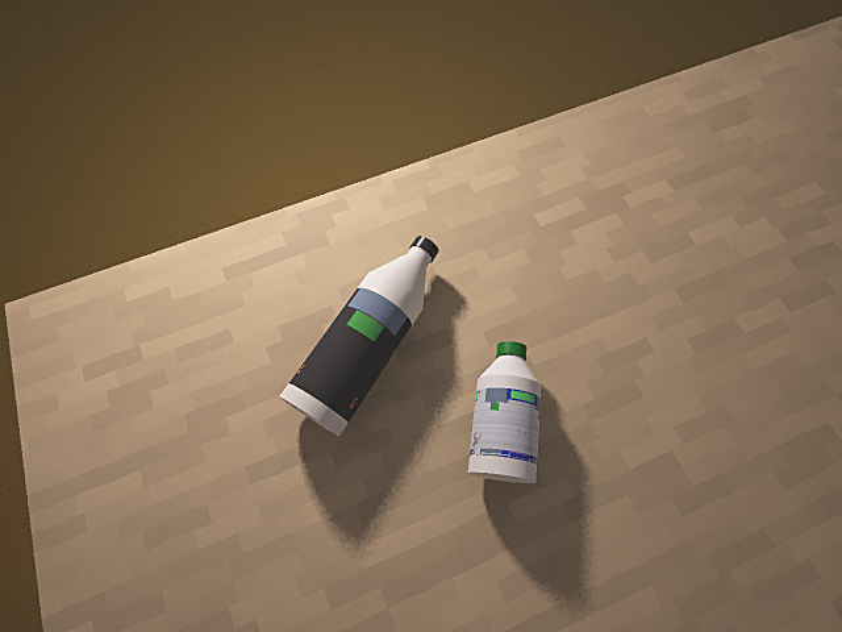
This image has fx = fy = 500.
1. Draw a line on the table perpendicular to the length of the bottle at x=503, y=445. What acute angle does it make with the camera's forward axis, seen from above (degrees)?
82
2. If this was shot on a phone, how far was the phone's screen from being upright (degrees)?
68
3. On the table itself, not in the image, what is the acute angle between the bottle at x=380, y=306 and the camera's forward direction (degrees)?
32
